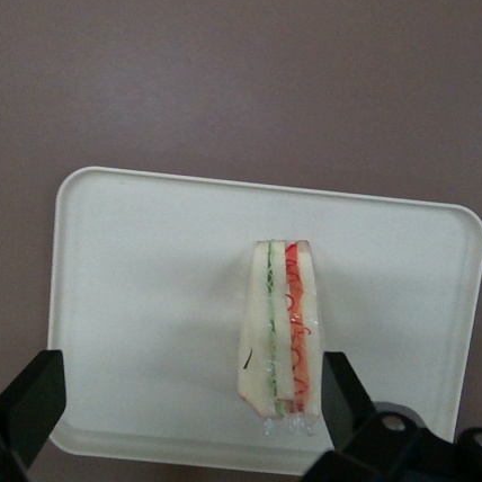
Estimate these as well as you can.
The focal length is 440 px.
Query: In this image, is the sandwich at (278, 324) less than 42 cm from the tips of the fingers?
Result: yes
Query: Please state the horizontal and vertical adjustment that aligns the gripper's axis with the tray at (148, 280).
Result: left: 5.9 cm, then down: 4.2 cm
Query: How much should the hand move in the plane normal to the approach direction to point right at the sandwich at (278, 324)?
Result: right: 5.3 cm, then down: 6.4 cm
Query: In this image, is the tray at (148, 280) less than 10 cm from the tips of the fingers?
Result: no
